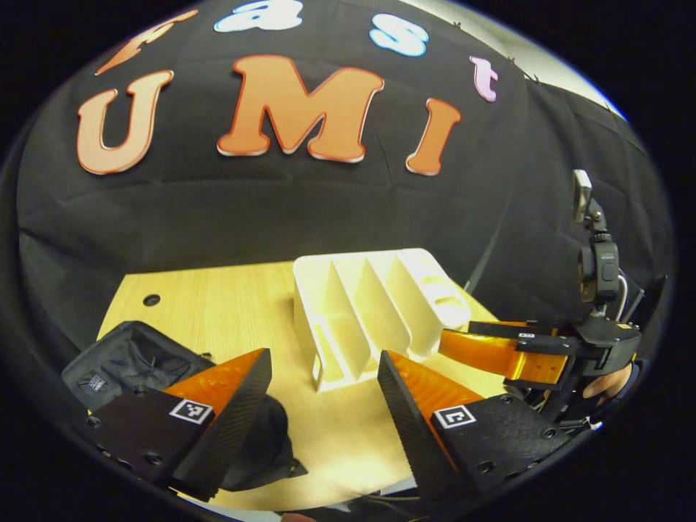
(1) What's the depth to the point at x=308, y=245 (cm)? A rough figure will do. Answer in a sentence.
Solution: The point at x=308, y=245 has a depth from the camera of 74 centimetres.
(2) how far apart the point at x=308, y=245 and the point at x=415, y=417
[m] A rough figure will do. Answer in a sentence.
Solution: The actual distance between the point at x=308, y=245 and the point at x=415, y=417 is close to 0.70 metres.
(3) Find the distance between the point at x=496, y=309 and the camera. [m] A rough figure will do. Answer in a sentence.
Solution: The point at x=496, y=309 appears at a camera distance of 0.97 metres.
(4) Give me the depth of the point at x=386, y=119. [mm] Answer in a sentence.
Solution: The estimated depth of the point at x=386, y=119 from the camera is 529 millimetres.
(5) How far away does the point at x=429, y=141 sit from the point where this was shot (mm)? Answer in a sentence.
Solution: Along the camera's viewing axis, the point at x=429, y=141 is 617 millimetres out.
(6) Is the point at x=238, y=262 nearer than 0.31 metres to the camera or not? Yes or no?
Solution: No
